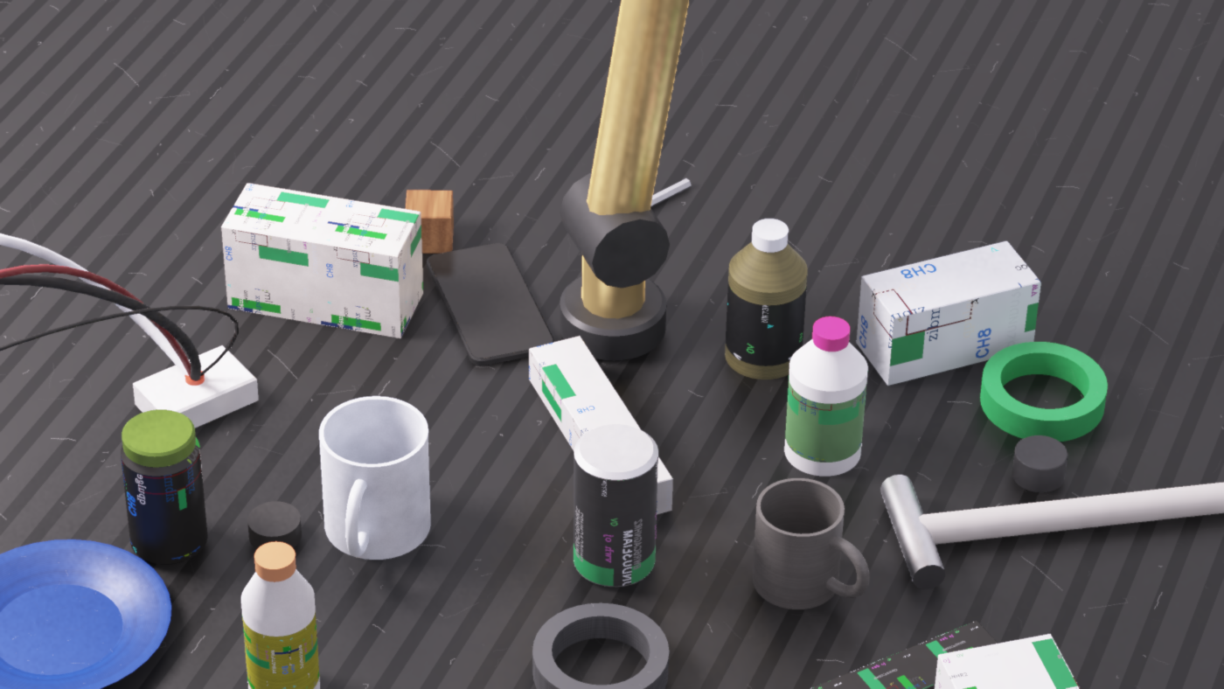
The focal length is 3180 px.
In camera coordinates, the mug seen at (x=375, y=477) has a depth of 2.5 m.
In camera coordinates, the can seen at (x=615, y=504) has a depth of 2.5 m.
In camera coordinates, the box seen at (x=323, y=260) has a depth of 2.8 m.
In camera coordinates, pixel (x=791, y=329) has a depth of 2.7 m.
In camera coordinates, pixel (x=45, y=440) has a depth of 2.7 m.
